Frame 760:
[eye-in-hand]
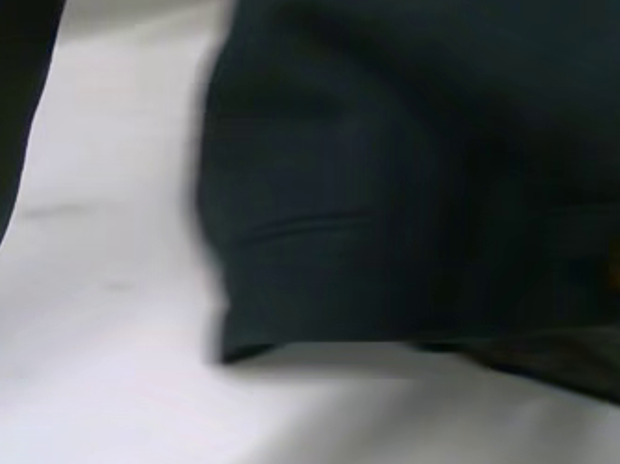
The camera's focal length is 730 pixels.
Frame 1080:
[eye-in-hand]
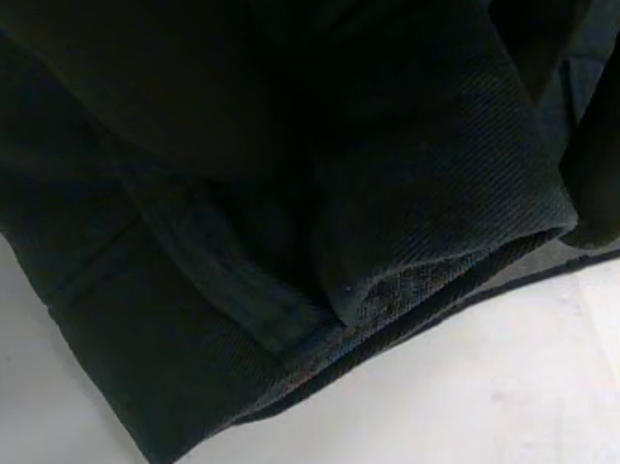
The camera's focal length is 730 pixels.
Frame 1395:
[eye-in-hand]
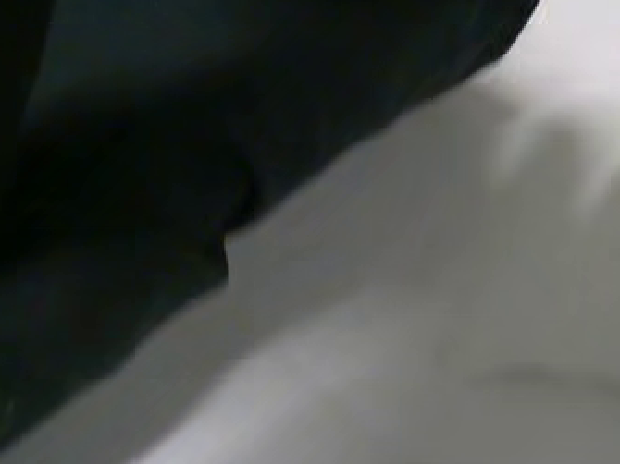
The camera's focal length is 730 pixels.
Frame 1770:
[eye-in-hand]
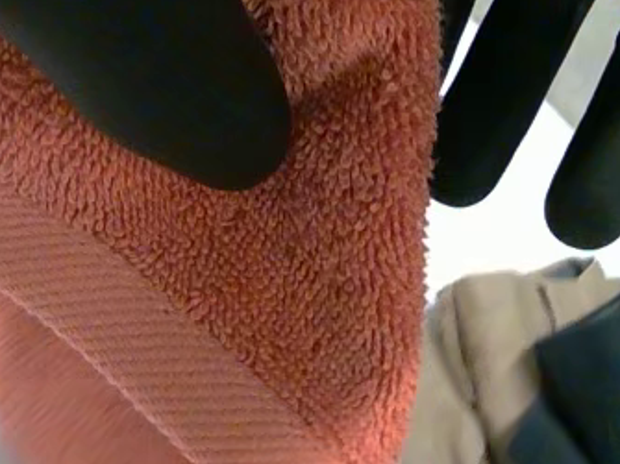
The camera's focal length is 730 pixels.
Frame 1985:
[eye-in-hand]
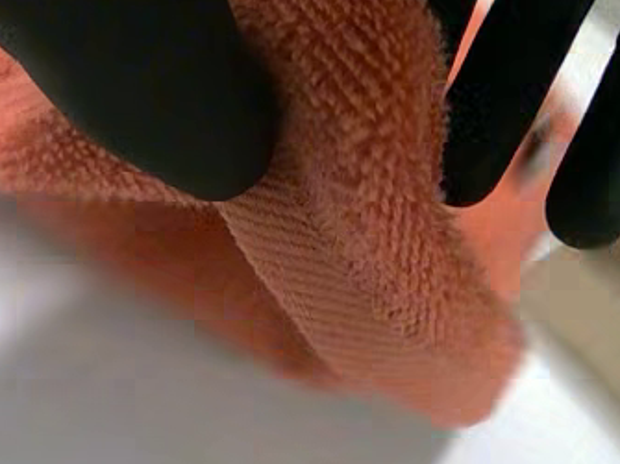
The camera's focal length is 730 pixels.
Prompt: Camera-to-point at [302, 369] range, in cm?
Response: 19.2

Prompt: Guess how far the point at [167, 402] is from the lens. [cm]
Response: 17.1

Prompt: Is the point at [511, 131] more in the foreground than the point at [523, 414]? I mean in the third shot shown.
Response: no

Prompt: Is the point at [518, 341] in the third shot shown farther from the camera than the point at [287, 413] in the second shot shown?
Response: no

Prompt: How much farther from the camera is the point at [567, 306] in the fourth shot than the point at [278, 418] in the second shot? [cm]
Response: 19.4

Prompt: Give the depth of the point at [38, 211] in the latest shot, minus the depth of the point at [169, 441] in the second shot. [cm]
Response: 5.8

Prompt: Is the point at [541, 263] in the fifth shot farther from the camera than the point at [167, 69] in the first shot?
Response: no

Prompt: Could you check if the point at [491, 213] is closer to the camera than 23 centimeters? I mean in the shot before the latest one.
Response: no

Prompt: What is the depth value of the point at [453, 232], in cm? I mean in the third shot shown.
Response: 16.7

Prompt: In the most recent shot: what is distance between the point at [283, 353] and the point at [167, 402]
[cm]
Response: 3.5

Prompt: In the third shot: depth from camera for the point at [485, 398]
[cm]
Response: 13.2

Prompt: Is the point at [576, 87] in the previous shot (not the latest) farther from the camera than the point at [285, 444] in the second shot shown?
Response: yes

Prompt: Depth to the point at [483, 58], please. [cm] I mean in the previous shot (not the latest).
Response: 13.0

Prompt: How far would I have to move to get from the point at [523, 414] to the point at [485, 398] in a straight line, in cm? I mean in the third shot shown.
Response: 0.7

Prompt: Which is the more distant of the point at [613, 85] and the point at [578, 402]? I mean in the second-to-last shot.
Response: point at [578, 402]

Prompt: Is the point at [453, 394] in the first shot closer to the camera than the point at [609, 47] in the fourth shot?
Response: yes

